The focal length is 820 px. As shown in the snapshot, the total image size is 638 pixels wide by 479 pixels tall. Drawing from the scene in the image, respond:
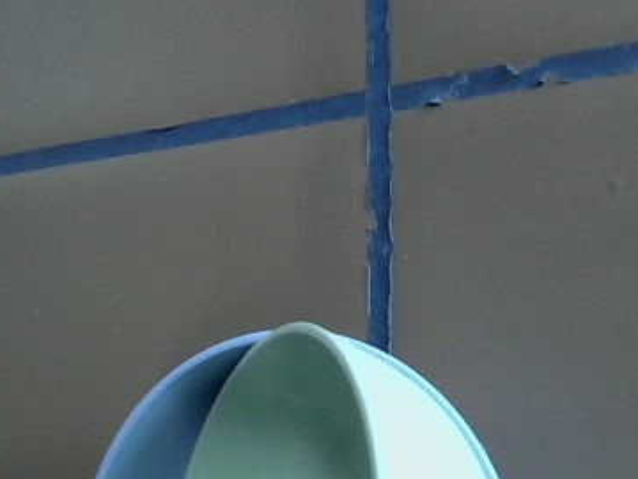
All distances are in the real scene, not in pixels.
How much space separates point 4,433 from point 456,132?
0.23 metres

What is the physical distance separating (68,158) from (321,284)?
14.1cm

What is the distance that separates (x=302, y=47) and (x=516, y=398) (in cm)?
15.7

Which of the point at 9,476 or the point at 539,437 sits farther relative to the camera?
the point at 9,476

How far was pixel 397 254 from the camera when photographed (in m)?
0.29

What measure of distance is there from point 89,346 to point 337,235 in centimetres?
12.0

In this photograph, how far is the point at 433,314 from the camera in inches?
11.01

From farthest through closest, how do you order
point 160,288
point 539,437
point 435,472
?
1. point 160,288
2. point 539,437
3. point 435,472

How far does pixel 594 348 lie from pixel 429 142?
0.298 ft

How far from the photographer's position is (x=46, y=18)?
0.39 metres

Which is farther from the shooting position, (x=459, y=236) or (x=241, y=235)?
(x=241, y=235)

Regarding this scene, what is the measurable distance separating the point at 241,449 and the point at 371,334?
0.208ft

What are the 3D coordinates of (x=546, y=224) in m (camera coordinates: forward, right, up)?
(0.269, 0.075, 0.005)

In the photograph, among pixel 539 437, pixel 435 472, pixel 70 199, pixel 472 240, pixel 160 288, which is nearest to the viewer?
pixel 435 472

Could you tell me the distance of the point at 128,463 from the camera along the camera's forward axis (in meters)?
0.26

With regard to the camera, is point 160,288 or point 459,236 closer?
point 459,236

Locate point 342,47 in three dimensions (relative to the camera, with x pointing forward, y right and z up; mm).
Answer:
(315, 9, 73)

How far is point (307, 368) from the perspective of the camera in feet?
0.78

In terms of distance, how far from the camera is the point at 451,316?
0.908ft

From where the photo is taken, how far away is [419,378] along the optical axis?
0.866ft

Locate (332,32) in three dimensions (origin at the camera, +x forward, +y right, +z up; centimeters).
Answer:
(31.9, 0.5, 7.9)

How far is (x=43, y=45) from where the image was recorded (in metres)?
0.39

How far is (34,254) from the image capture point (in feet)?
1.20
